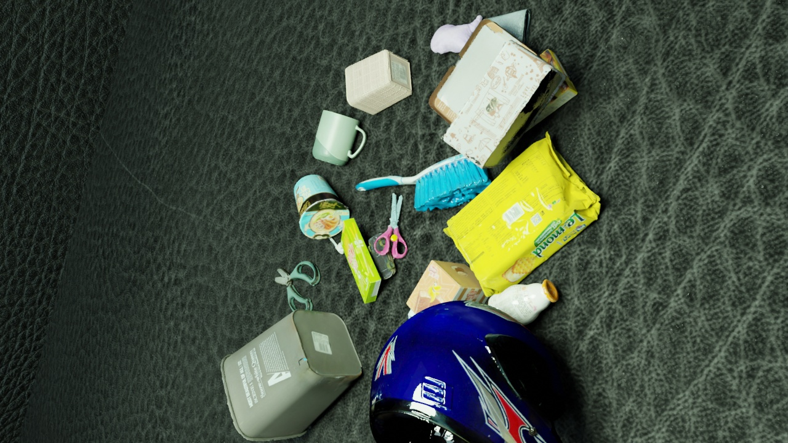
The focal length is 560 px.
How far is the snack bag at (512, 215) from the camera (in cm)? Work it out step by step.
Edge pixels: (466, 263), (576, 173)
True size across the view ≈ 22.5 cm
Size in the image = √((576 − 466)² + (263 − 173)²) = 142 px
Distance from the camera = focal length × true size / size in the image = 560 × 22.5 / 142 = 88.7 cm
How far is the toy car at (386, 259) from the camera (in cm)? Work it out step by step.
Edge pixels: (372, 236), (392, 276)
True size across the view ≈ 8.8 cm
Size in the image = √((392 − 372)² + (276 − 236)²) = 45 px
Distance from the camera = focal length × true size / size in the image = 560 × 8.8 / 45 = 109.5 cm
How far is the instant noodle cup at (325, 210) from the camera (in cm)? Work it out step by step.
Edge pixels: (319, 175), (319, 239)
True size across the view ≈ 14.2 cm
Size in the image = 239 − 175 = 64 px
Distance from the camera = focal length × true size / size in the image = 560 × 14.2 / 64 = 124.2 cm
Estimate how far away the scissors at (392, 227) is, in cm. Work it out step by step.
Edge pixels: (402, 195), (379, 255)
True size across the view ≈ 12.6 cm
Size in the image = √((402 − 379)² + (255 − 195)²) = 64 px
Distance from the camera = focal length × true size / size in the image = 560 × 12.6 / 64 = 110.2 cm
